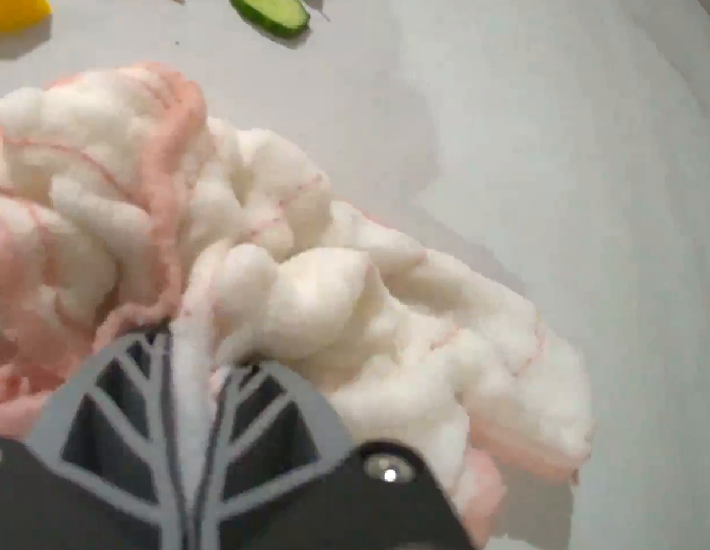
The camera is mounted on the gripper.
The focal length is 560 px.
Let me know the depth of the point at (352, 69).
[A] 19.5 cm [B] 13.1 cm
A
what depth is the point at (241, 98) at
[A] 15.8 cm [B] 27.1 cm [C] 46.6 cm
A
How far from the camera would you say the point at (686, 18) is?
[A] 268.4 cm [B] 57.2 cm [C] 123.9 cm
B
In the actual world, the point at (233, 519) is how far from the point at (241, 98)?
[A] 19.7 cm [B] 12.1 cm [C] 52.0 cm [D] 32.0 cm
B
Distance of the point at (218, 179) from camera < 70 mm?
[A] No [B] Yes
A
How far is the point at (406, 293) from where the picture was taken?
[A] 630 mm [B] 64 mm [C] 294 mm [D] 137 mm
D
